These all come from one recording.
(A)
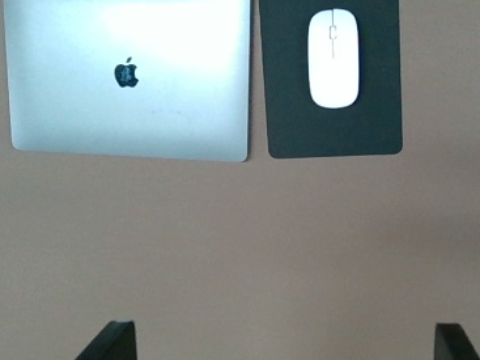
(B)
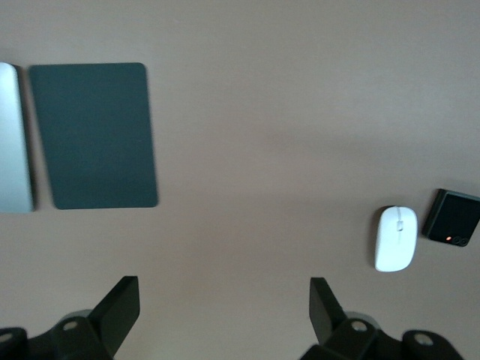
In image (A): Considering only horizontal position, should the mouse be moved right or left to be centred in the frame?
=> left
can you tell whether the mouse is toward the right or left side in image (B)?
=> right
